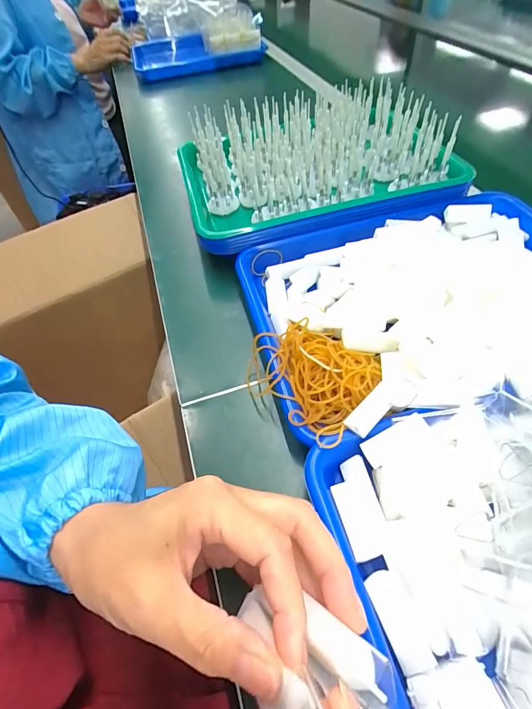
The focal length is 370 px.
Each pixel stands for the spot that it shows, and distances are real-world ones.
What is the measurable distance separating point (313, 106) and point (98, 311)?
643 mm

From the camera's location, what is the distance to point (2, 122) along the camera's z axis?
3.547ft

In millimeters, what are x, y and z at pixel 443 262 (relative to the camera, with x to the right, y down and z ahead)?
(170, -88, 353)

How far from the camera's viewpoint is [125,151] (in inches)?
48.38

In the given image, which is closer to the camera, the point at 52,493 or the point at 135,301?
the point at 52,493

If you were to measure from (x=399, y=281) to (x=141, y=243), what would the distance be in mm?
615

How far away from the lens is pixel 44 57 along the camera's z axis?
0.888 meters

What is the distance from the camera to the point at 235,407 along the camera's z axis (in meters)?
0.315

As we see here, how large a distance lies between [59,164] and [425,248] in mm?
1237

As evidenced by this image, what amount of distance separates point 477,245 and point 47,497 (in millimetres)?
429

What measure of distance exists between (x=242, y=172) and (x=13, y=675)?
18.77 inches

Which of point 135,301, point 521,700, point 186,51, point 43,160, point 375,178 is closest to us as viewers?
point 521,700

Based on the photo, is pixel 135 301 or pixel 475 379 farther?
pixel 135 301

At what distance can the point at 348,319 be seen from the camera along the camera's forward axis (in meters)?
0.316

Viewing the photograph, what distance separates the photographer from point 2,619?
0.178m

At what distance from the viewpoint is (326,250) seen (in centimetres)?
40.2

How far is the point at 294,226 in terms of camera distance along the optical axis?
40.5 cm

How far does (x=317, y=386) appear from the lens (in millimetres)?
290

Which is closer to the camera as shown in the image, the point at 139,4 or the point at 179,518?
the point at 179,518

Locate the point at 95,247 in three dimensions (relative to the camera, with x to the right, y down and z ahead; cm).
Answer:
(-36.2, -22.7, 77.9)

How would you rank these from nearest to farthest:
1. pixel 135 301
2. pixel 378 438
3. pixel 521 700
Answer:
pixel 521 700, pixel 378 438, pixel 135 301

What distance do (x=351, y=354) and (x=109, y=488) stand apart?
0.196 metres

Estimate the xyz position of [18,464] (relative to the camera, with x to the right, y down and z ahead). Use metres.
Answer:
(-0.147, 0.065, 0.218)
